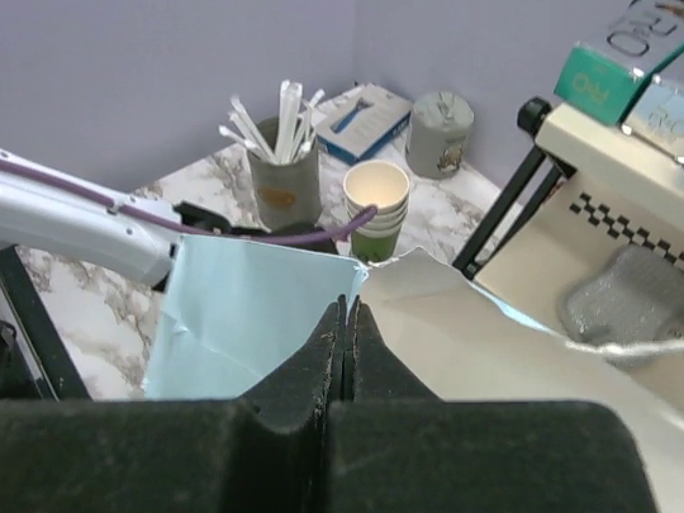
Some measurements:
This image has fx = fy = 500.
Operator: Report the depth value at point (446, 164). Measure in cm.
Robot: Roughly 86.2 centimeters.
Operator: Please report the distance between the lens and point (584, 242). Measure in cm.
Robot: Roughly 52.5 centimeters.
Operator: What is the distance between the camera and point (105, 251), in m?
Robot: Roughly 0.412 meters.
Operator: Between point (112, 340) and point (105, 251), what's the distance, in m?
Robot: Roughly 0.346 meters.
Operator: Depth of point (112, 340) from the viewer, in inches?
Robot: Roughly 28.0 inches.
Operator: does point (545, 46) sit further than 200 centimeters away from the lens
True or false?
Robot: False.
